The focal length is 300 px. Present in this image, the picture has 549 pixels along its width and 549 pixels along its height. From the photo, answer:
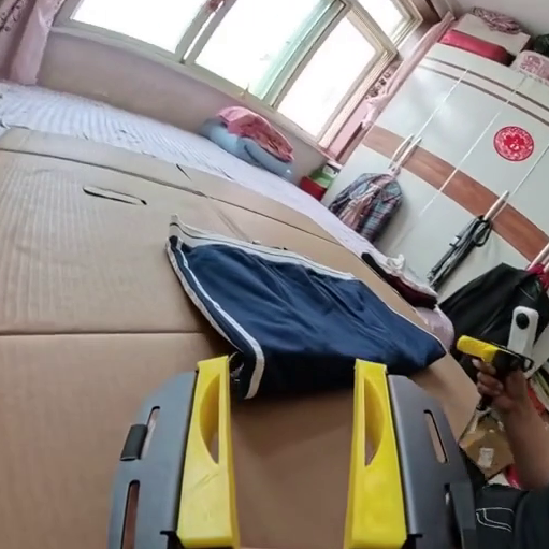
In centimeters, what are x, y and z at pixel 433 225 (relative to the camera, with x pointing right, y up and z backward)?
(140.8, 50.8, -254.3)

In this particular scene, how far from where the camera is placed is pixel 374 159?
10.168 ft

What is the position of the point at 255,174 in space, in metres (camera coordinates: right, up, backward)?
(-0.133, 0.698, -2.094)

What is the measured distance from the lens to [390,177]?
2.826 meters

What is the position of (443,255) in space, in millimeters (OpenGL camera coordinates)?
(1455, 235, -2436)

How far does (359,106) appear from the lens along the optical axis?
352.6 centimetres

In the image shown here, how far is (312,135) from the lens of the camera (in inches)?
142.29

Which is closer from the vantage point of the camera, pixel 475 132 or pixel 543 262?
pixel 543 262

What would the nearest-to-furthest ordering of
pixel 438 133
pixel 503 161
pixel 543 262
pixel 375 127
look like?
1. pixel 543 262
2. pixel 503 161
3. pixel 438 133
4. pixel 375 127

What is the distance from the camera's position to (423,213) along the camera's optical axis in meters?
2.629

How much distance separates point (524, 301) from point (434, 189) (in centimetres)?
128.8

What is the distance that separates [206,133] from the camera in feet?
8.418

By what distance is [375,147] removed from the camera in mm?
3129

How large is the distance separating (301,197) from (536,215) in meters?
1.905

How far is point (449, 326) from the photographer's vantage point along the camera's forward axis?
1.595 m

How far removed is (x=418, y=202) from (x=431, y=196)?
0.452 feet

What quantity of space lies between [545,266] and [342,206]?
6.199 feet

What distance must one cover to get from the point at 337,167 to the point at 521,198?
197.7 centimetres

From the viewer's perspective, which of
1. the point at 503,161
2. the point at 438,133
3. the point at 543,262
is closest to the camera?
the point at 543,262

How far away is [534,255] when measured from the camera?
189.0cm

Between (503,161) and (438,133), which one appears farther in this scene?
(438,133)

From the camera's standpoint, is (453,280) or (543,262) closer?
(543,262)

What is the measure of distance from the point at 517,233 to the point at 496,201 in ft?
1.058
